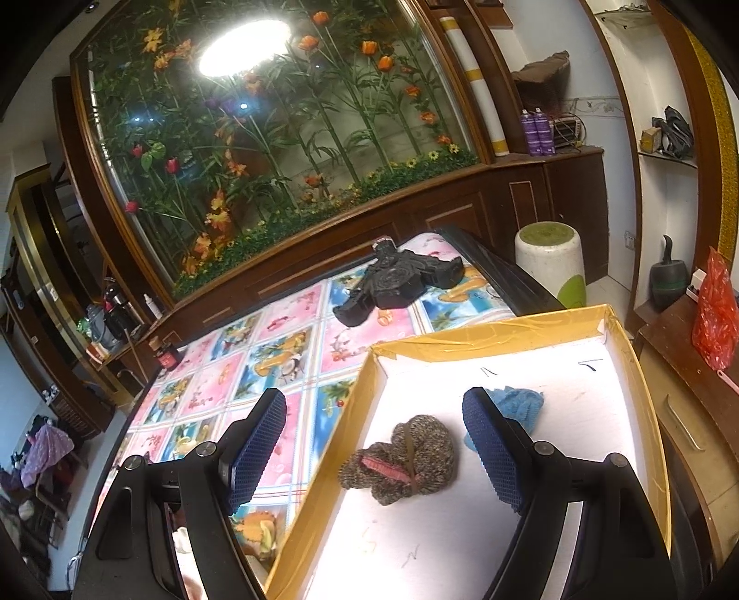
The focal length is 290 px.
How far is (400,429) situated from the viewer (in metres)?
0.206

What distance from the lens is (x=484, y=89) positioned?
96.8 cm

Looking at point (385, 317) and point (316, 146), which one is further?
point (316, 146)

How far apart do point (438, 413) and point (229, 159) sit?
1.342m

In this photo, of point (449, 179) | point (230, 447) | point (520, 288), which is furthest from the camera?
point (449, 179)

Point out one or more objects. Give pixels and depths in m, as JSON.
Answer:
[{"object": "yellow box", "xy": [462, 344], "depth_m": 0.269}]

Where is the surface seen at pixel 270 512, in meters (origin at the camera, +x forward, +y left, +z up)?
(0.219, 0.095, -0.181)

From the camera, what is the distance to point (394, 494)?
0.578ft

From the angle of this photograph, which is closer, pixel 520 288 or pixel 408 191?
pixel 520 288

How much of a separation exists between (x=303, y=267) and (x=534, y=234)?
0.971 meters

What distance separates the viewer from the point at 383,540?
16.3 cm

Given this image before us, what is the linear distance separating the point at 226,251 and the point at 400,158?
91.7 cm

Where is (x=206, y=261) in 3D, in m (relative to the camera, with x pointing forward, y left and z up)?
(1.280, 0.825, 0.278)

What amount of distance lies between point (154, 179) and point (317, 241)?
3.126 ft

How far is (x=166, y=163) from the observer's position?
3.375 ft

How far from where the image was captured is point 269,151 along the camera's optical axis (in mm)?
1078

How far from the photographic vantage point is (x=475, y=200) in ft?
3.632

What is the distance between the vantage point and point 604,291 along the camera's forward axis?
123.9 cm
